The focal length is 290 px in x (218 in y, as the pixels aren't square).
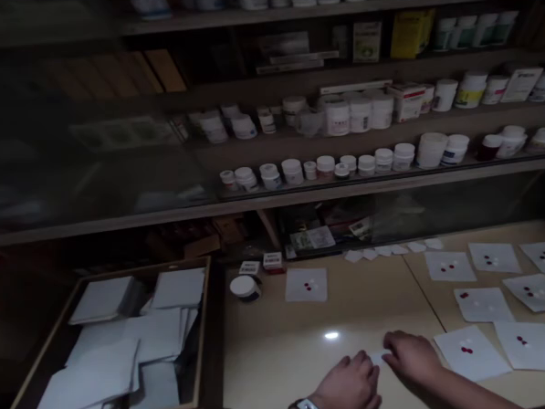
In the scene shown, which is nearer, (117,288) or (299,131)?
(299,131)

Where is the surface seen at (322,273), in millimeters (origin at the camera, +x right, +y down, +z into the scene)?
(130, 223, 734)

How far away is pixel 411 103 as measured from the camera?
0.45 metres

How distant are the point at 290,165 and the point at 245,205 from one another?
13.1cm

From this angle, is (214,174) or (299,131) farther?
(214,174)

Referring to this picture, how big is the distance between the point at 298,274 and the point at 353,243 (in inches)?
6.85

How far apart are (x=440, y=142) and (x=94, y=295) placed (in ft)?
2.75

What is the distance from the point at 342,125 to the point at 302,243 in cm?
45.4

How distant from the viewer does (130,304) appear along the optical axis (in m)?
0.72

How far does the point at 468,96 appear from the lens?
465mm

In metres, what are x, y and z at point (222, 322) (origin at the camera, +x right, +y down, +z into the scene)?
(-0.100, 0.335, 0.691)

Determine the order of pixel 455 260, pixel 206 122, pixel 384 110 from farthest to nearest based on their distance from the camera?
pixel 455 260 > pixel 206 122 > pixel 384 110

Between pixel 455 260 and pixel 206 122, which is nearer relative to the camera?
pixel 206 122

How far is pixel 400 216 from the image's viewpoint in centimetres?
72.8

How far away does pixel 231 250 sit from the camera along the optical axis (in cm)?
81.3

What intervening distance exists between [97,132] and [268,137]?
286mm

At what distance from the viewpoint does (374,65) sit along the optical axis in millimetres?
486

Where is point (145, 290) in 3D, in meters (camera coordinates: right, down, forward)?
(-0.287, 0.259, 0.754)

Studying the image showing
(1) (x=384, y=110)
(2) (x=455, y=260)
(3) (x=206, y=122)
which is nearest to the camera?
(1) (x=384, y=110)

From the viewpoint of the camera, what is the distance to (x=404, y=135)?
512 millimetres

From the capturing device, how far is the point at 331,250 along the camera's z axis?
2.563 feet

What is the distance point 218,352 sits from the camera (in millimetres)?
649

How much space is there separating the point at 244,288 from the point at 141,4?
63.7 centimetres
